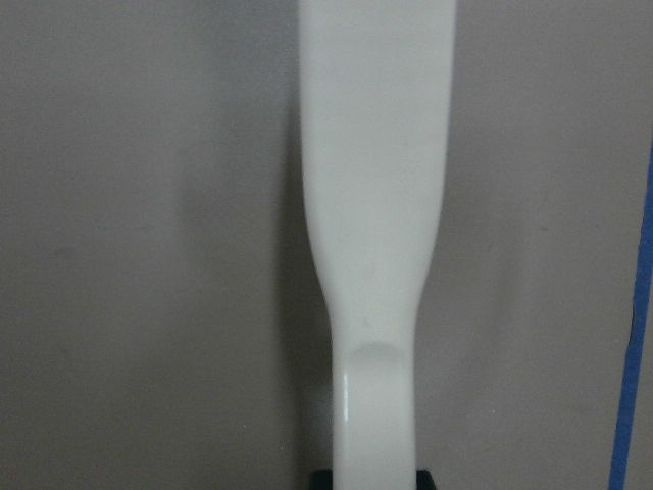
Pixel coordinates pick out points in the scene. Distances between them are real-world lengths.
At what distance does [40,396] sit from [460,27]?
0.319 meters

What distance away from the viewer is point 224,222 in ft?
0.878

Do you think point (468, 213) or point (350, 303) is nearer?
point (350, 303)

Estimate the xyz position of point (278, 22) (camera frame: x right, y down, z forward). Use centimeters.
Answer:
(-2.7, -12.2, 26.0)

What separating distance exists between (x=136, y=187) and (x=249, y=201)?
0.064 meters

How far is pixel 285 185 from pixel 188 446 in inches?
6.42

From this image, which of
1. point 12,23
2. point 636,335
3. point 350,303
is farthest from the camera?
point 636,335

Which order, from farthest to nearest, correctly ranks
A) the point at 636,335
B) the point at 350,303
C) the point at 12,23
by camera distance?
1. the point at 636,335
2. the point at 12,23
3. the point at 350,303

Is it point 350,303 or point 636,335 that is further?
point 636,335

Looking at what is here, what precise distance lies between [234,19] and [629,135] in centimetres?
23.4

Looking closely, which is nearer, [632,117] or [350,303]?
[350,303]

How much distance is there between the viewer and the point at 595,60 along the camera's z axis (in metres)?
0.268

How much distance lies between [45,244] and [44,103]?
0.078 meters

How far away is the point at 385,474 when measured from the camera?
0.145m

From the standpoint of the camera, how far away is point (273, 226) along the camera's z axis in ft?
0.882

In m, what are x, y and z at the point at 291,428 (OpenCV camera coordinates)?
(-0.022, 0.109, 0.278)

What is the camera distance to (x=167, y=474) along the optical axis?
27.7 centimetres

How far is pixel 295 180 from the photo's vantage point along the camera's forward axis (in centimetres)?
26.7

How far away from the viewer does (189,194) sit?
26.6 centimetres

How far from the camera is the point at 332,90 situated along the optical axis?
5.73 inches

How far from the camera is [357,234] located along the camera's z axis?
149 millimetres

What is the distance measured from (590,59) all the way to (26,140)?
1.051ft

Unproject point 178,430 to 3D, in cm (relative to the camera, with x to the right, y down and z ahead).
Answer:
(-8.8, 10.9, 27.6)
